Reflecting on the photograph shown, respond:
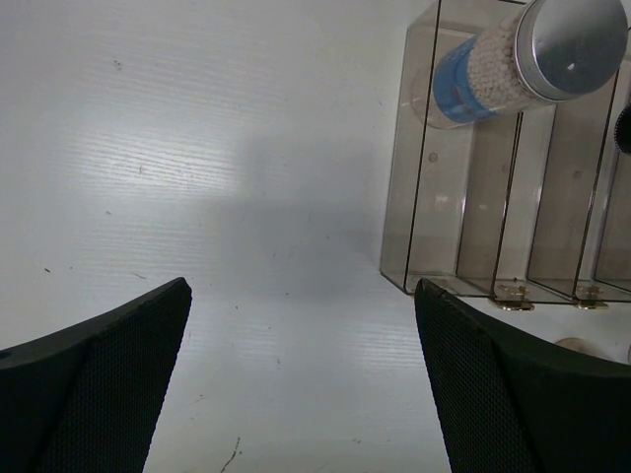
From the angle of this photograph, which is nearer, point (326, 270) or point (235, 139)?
point (235, 139)

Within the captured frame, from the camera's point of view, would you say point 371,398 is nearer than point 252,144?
No

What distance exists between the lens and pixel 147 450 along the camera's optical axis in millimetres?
113

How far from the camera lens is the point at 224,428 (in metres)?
0.363

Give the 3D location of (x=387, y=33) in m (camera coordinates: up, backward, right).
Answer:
(0.176, -0.327, 0.062)

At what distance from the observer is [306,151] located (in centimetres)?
33.2

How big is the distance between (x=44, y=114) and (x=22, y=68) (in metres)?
0.035

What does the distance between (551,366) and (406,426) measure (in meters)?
0.375

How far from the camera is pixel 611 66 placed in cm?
20.3

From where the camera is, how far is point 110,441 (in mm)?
93

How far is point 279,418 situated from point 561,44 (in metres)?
0.360

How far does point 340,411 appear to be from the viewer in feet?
1.249

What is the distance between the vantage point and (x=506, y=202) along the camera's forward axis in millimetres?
371

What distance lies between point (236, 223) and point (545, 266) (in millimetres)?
312

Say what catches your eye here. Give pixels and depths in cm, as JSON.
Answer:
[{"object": "bare white table", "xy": [197, 148], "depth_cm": 31.7}]

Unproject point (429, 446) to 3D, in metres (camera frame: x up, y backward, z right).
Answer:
(-0.219, -0.406, 0.121)

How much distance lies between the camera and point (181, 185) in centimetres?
32.0
